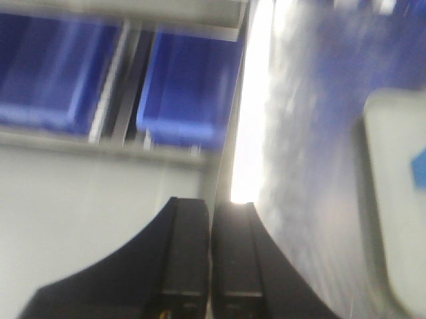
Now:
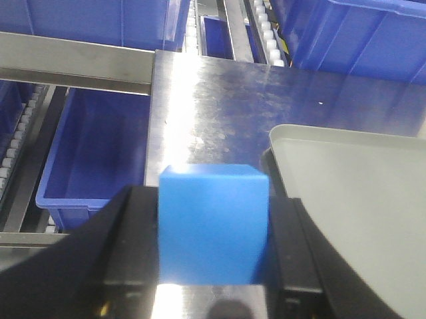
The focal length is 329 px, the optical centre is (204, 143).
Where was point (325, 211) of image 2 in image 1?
[412, 194]
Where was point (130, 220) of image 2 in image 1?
on the gripper
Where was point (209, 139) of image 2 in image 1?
[297, 104]
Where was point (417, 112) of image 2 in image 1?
out of view
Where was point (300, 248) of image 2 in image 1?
on the gripper
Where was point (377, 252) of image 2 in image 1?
out of view
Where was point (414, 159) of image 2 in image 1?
out of view
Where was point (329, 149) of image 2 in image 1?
out of view
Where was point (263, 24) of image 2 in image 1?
out of view
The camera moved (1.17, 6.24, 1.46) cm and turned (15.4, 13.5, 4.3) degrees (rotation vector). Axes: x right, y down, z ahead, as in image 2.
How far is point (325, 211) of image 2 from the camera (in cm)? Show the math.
Match in image 1: (412, 194)
Lens distortion: small
Corrected for the turn = (412, 194) rotated by (-15.4, -13.5, -4.3) degrees = (332, 267)
Shift in y = 267 - 211 = 56 px
Pixels from centre = 267 - 143 = 124 px
Depth = (focal length * move down - pixels from centre * move ahead) / shift = (329 * 6.24 - 124 * 1.46) / 56 = (2052.96 - 181.04) / 56 = 1871.92 / 56 = 33.4 cm
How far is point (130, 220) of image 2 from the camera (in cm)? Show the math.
Match in image 1: it moves with the camera, so can't triangulate
Estimated depth: about 9.7 cm
